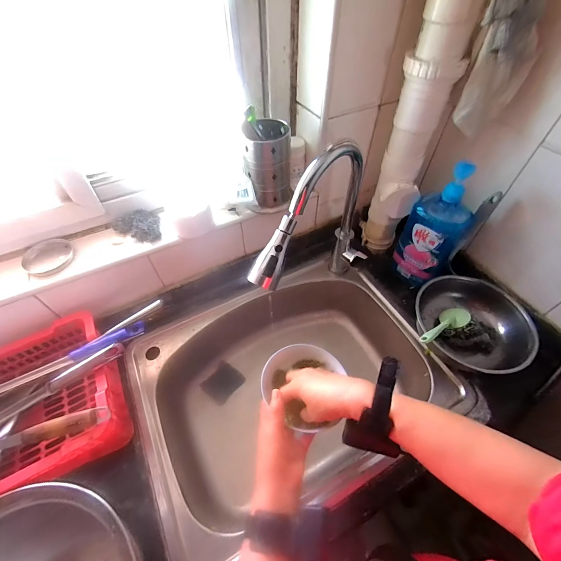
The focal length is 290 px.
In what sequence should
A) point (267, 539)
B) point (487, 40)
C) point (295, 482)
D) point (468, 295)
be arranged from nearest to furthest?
point (267, 539) < point (295, 482) < point (487, 40) < point (468, 295)

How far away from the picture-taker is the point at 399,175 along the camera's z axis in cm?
61.1

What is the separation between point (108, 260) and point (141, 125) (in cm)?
26.7

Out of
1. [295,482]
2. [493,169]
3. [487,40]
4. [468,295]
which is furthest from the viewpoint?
[468,295]

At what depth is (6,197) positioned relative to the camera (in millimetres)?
516

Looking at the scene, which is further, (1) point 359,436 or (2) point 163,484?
(2) point 163,484

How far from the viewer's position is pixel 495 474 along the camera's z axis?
0.913 feet

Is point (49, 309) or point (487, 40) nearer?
point (487, 40)

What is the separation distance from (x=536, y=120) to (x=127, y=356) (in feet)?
2.917

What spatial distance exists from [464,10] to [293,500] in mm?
696

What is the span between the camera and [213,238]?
666 mm

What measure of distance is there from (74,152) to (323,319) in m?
0.681

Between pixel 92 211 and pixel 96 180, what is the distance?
0.200ft

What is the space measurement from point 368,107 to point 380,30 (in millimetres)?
124

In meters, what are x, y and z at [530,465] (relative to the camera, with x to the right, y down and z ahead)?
(0.236, 0.174, 0.272)

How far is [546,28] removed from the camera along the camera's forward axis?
1.530 feet

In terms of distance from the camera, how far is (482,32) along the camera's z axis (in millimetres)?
422

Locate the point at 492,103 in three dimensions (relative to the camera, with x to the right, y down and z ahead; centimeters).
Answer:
(35.4, -29.6, 48.2)

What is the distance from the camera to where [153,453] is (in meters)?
0.512

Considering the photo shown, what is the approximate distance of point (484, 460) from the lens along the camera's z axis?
283 millimetres

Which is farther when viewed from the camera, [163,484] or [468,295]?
[468,295]

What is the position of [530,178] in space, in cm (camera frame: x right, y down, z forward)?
(46.0, -18.7, 53.0)

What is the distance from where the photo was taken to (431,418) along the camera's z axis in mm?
319
